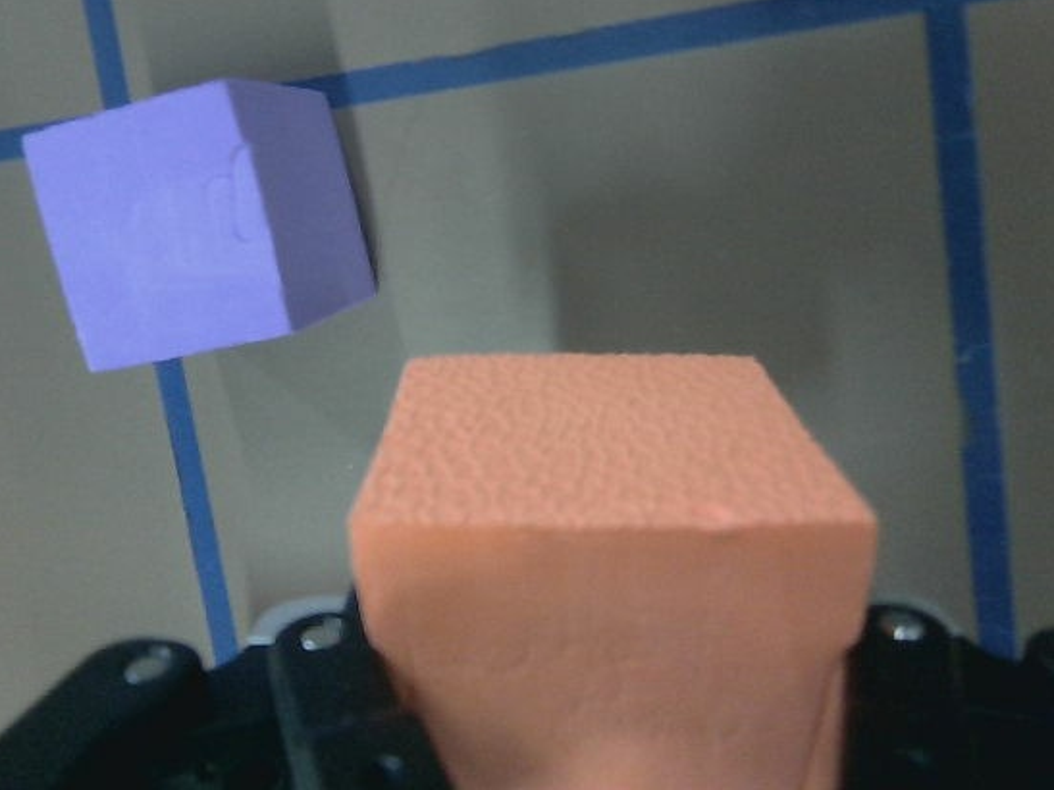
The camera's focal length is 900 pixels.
If the arm is centered on the orange block at pixel (611, 550) and needs to be centered on the purple block at pixel (201, 207), does it move left or right in the camera view?
A) left B) right
A
A person stands in front of the camera, facing it. Which of their hands, left or right, is nearer to the purple block at pixel (201, 207)?
A) right B) left
A
Would the orange block at pixel (611, 550) need a longer hook than the purple block at pixel (201, 207) to pull it in to the camera?
A) no B) yes
A
Sweeping upward from the bottom border of the picture, would the orange block at pixel (611, 550) be reached before the purple block at pixel (201, 207)?
A) yes B) no
A
